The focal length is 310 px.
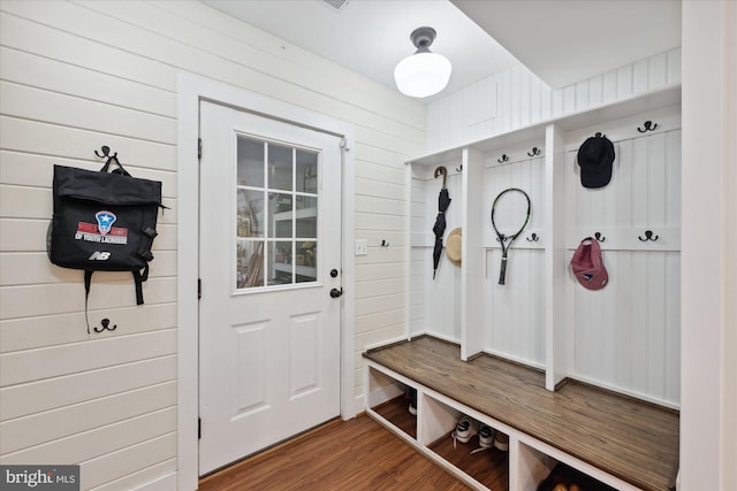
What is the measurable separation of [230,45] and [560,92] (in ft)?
7.03

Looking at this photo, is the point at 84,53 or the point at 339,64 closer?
the point at 84,53

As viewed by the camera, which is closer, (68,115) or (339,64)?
(68,115)

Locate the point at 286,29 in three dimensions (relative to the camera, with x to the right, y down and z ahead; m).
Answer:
(-0.53, -1.38, 1.96)

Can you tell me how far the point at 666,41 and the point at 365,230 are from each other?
200cm

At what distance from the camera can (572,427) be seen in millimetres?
1484

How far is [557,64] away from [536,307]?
1.53 m

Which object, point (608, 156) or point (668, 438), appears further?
point (608, 156)

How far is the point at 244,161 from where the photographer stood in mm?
1932

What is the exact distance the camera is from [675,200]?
161 centimetres

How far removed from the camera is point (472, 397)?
5.80ft

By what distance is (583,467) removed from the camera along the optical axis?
1.31m

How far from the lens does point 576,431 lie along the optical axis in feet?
4.76

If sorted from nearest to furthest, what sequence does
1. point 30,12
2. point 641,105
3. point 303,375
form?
1. point 30,12
2. point 641,105
3. point 303,375

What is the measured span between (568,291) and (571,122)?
1039mm

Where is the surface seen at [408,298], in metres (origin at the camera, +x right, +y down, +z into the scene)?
(0.36, 0.48, 2.74)

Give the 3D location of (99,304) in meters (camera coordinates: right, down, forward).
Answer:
(-1.28, 0.28, 1.46)

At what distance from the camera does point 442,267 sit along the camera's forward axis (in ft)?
8.95

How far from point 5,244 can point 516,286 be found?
2.78 metres

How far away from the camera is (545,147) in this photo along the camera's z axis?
203 centimetres

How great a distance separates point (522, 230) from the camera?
2191 mm

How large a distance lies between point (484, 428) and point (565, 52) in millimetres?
2315

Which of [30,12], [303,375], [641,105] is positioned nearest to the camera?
[30,12]
